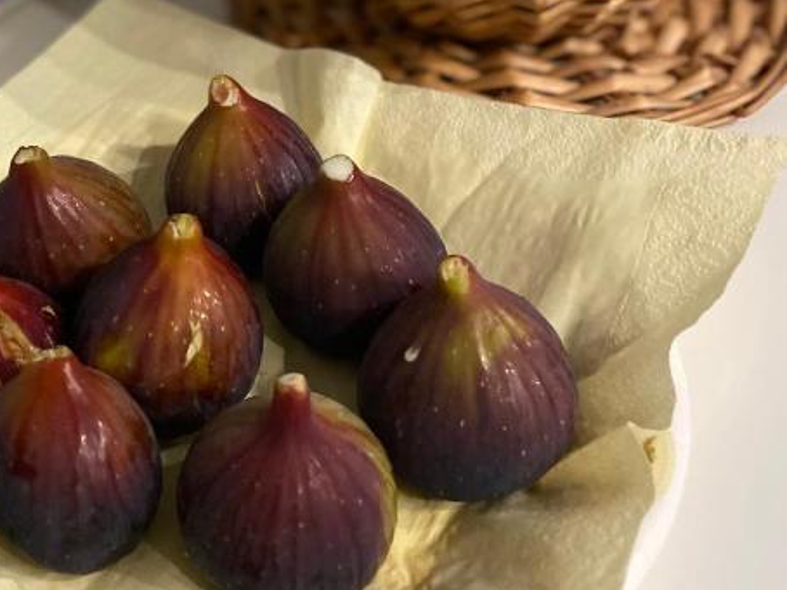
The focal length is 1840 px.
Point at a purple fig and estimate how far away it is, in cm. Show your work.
Pixel: (468, 389)
Endpoints: (439, 266), (498, 497)
Size in the image = √((498 - 439)² + (497 - 266)²) = 238 px
Real size ≈ 6.9 cm
Distance from the camera = focal length · real size / size in the image = 1840 · 6.9 / 238 = 53.3 cm
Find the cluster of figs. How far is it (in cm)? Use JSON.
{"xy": [193, 351], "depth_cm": 55.5}
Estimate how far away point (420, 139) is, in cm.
65.8
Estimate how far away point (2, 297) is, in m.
0.567
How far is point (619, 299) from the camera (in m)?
0.588
